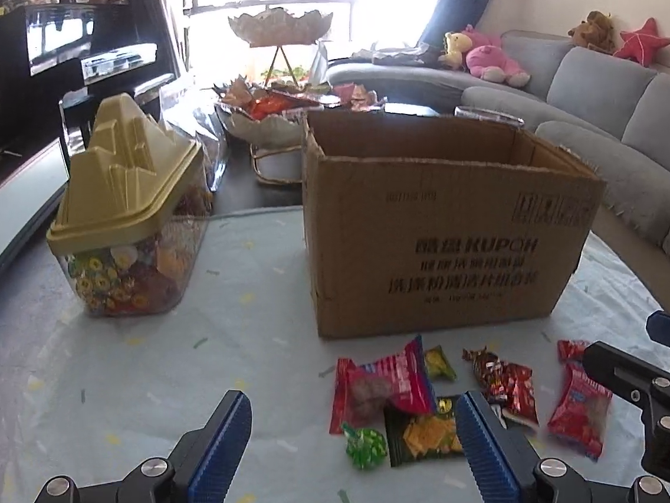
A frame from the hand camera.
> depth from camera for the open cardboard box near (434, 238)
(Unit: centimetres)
23.8 cm
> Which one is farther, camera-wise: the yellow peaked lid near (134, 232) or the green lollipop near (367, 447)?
The yellow peaked lid
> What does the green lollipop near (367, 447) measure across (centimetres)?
2.5 cm
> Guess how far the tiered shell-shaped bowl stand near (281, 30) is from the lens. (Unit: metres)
0.458 m
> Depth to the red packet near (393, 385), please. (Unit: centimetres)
22.2 cm
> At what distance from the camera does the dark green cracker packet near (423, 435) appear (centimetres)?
22.3 cm
